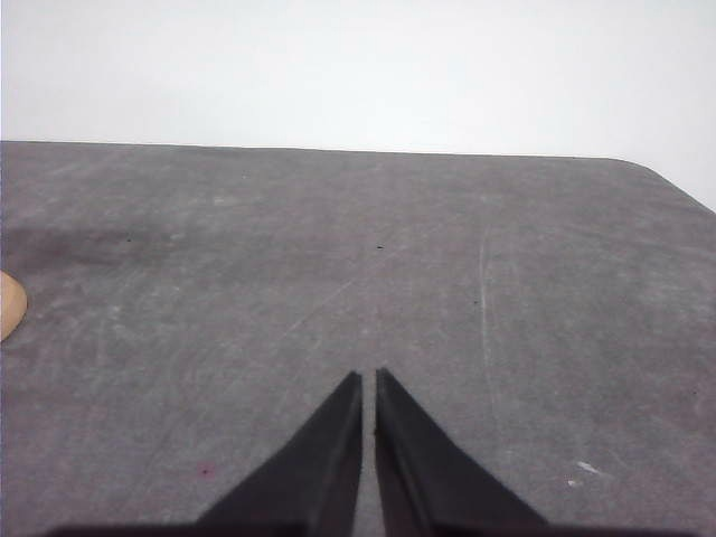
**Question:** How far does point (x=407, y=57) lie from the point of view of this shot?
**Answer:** ~64.9 cm

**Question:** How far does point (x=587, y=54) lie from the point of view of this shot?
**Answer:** ~64.7 cm

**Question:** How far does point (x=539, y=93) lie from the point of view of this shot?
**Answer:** ~67.1 cm

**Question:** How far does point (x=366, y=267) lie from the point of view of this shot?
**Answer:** ~42.9 cm

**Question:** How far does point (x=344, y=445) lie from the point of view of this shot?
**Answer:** ~8.8 cm

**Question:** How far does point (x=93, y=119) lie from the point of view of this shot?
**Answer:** ~69.1 cm

